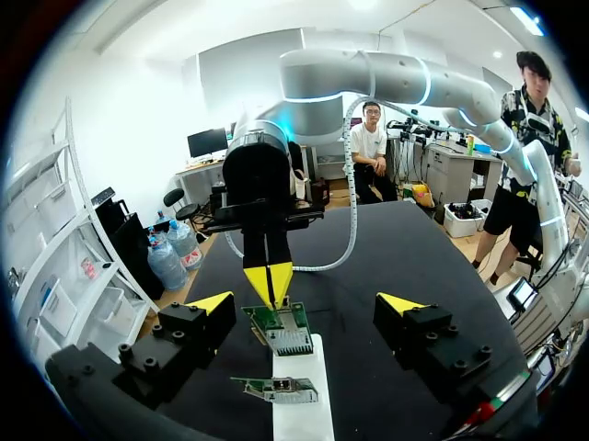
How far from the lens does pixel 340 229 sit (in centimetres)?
53.6

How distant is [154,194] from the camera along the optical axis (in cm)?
170.8

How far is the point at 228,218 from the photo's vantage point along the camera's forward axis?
199 millimetres

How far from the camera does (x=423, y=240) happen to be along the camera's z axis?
1.446ft

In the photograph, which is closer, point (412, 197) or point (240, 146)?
point (240, 146)

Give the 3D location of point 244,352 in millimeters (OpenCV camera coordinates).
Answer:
(-101, 217, 265)

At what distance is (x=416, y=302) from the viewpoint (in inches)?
11.77

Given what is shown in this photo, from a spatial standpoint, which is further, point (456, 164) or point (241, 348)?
point (456, 164)

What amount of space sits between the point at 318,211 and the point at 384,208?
1.508 feet

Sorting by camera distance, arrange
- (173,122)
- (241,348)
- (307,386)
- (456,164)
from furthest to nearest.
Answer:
(173,122), (456,164), (241,348), (307,386)

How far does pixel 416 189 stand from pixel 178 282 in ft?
7.276

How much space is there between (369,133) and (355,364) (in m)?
1.689

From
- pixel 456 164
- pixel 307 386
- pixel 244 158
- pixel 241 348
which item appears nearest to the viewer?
pixel 307 386

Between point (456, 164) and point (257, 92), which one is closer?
point (456, 164)

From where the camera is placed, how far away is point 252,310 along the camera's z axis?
183mm

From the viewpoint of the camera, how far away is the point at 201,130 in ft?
8.070

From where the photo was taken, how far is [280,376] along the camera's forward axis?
22.4 cm

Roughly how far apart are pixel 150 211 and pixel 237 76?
7.208ft

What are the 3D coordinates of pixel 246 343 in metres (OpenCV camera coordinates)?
(-0.100, 0.206, 0.281)

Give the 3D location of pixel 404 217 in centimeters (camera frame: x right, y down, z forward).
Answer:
(31.1, -2.3, 54.2)

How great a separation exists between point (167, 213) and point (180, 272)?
0.984 meters

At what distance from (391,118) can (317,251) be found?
284.5cm

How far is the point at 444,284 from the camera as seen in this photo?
312 mm
